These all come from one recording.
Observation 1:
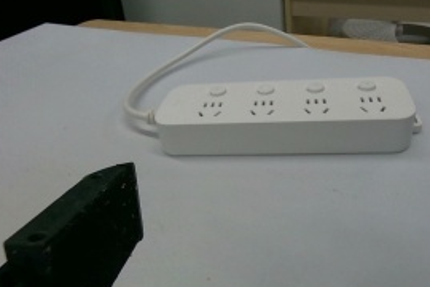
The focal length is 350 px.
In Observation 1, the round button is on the right.
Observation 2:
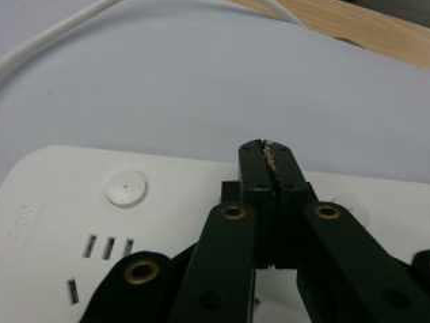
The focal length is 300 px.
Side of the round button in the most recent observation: left.
